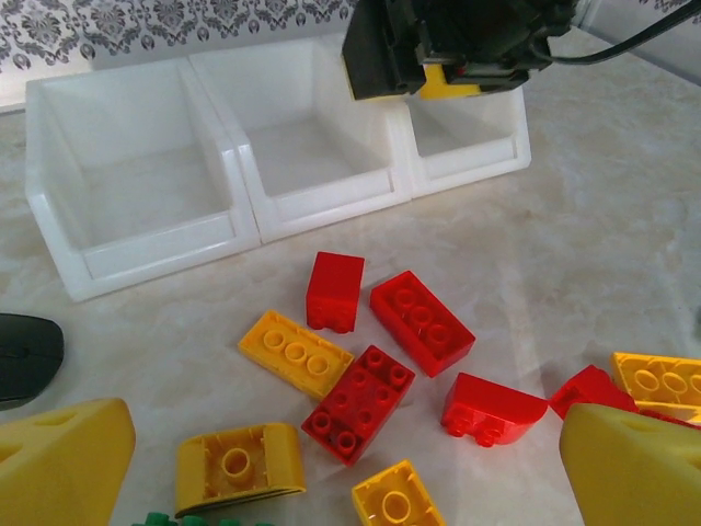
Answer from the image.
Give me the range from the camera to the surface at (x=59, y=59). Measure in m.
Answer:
0.430 metres
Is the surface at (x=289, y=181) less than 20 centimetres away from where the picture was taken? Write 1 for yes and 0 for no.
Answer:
0
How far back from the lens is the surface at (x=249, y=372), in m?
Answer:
0.261 metres
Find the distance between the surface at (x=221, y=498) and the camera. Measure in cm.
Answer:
19.5 centimetres
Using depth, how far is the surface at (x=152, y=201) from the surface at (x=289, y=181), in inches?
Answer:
4.5 inches
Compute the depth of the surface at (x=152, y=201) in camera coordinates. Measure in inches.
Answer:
13.9 inches
